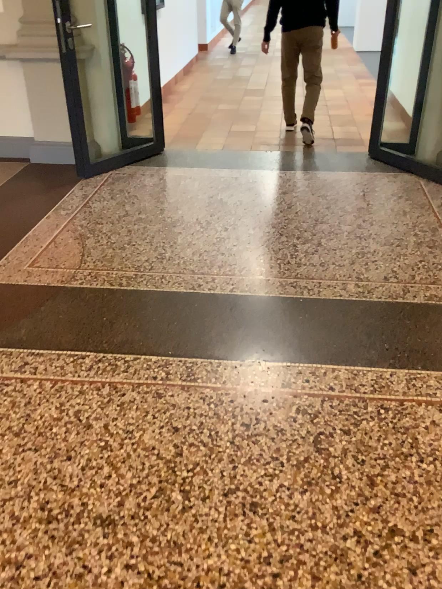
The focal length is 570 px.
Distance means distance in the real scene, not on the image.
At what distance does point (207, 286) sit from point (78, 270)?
725 millimetres

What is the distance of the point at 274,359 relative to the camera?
2.36m

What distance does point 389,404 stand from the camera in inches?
83.4

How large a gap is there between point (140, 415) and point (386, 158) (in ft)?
11.4

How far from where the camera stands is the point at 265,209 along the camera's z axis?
380 centimetres

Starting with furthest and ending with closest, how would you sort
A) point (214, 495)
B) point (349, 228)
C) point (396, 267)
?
1. point (349, 228)
2. point (396, 267)
3. point (214, 495)

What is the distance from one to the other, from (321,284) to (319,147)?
2.43m

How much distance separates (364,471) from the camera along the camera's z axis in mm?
1836

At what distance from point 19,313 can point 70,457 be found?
3.37ft

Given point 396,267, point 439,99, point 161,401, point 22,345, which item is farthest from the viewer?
point 439,99

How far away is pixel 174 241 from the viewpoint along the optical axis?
3379mm

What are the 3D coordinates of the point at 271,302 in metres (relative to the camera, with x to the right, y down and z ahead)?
(0.25, 0.04, 2.76)

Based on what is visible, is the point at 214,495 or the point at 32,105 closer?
the point at 214,495

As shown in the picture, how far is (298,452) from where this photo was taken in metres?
1.91

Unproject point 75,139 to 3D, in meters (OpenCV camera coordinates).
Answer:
(-1.09, -1.17, 4.28)

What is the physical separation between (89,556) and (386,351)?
144 centimetres

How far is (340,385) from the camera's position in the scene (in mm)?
2217

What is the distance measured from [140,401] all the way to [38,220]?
2.00 meters

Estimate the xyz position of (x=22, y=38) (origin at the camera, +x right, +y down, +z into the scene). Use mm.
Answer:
(-1536, -1984, 4400)

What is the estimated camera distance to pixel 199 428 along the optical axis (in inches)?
79.2

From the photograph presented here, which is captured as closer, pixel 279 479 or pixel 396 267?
pixel 279 479

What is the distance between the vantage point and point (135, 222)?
143 inches
